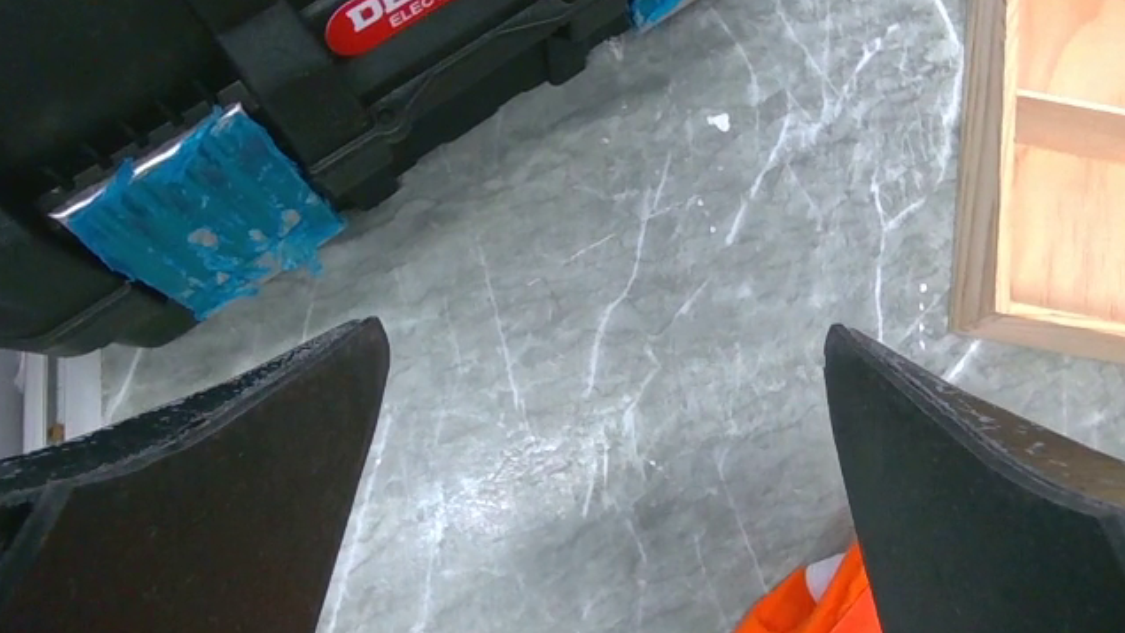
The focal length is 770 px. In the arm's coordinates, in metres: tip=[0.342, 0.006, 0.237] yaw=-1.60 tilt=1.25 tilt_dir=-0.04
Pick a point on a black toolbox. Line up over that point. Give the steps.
Black toolbox: at (153, 15)
Spot straight below the gripper: (605, 458)
Error right in the image: about -0.129 m
Error up in the image: about 0.100 m
Image right, in the arm's axes = (cos(yaw), sin(yaw)) = (cos(-1.60), sin(-1.60)) = (-0.029, -1.000)
Image up, in the arm's axes = (-sin(yaw), cos(yaw)) = (1.000, -0.029)
Move = error right * image right + error up * image up = -0.129 * (-0.029, -1.000) + 0.100 * (1.000, -0.029) = (0.104, 0.126) m
Goal = tip + move = (0.342, 0.006) + (0.104, 0.126) = (0.446, 0.132) m
Length of the move = sqrt(0.104^2 + 0.126^2) = 0.163 m
Lined up already (within 0.02 m)? 0.163 >= 0.02, so no
